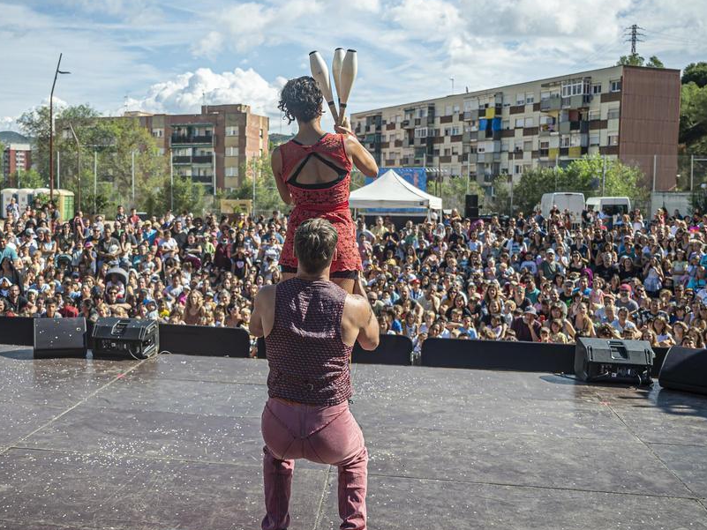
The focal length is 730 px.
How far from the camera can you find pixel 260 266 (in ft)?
48.1

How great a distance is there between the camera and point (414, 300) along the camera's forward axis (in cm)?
1081

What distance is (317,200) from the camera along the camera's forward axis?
11.6ft

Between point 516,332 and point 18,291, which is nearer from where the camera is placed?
point 516,332

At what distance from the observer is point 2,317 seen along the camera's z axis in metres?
7.73

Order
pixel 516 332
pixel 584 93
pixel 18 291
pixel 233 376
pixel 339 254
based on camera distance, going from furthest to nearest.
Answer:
1. pixel 584 93
2. pixel 18 291
3. pixel 516 332
4. pixel 233 376
5. pixel 339 254

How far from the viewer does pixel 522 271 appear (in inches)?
540

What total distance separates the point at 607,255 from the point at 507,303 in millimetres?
4447

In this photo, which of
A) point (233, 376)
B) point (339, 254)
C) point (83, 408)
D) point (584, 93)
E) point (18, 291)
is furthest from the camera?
point (584, 93)

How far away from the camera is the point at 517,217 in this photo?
17567mm

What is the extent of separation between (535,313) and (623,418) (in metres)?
4.39

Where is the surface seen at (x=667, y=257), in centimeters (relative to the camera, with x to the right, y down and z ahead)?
(563, -14, 1341)

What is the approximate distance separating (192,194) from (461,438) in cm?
4156

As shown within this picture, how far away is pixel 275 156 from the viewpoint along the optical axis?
3.51 metres

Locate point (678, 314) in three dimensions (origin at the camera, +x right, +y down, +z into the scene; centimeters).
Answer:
(464, 70, 1075)

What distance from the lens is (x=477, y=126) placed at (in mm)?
58429

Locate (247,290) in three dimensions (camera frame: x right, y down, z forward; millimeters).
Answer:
(-1797, 432, 12211)

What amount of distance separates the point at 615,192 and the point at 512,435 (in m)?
22.4

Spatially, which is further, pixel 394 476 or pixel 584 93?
pixel 584 93

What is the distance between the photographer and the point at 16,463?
4.01 m

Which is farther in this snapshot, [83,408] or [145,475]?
[83,408]

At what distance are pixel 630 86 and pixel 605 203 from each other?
26999mm

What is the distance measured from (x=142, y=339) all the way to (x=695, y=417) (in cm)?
465
